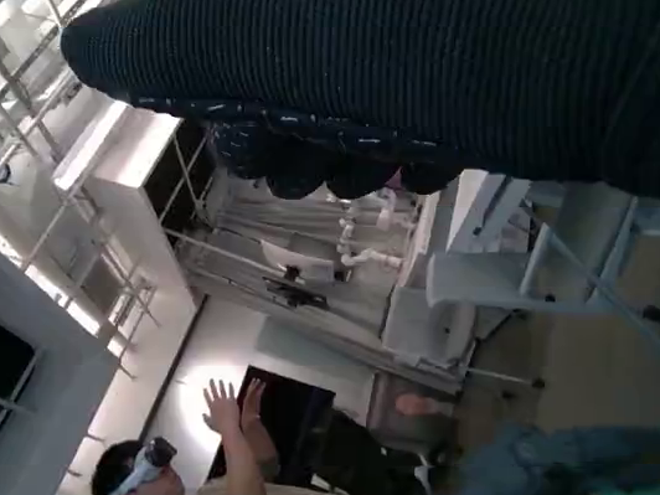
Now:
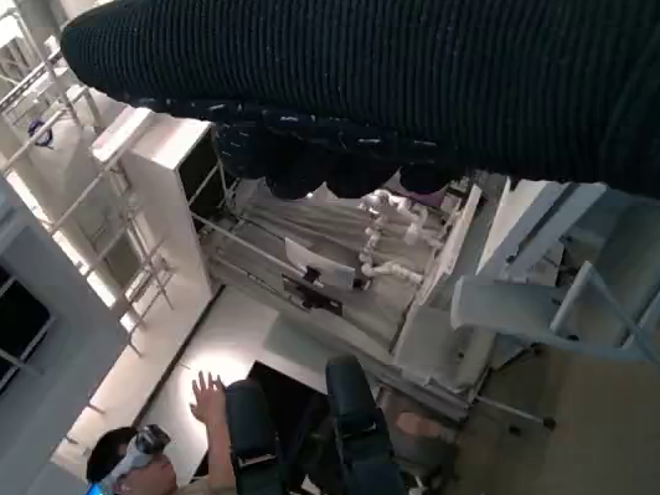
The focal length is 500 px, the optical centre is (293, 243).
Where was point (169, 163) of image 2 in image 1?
[133, 182]
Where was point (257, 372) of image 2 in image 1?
[254, 377]
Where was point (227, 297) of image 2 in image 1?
[212, 306]
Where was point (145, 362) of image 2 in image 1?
[139, 384]
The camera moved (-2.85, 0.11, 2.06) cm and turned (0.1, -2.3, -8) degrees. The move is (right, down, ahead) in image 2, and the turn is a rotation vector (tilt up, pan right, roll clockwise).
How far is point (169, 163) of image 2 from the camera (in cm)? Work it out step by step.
Match in image 1: (133, 182)
Lens distortion: small
With the camera's turn undone = (133, 182) rotated by (-0.1, 2.3, 8) degrees = (165, 164)
Shift in x = 165 - 169 = -4 px, too small to triangulate
Depth by eye ≈ 330.1 cm
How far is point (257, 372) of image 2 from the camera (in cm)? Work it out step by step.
Match in image 1: (254, 377)
Lens distortion: small
With the camera's turn undone = (254, 377) rotated by (-0.1, 2.3, 8) degrees = (256, 372)
Shift in x = 256 - 257 = -1 px, too small to triangulate
Depth by eye ≈ 445.7 cm
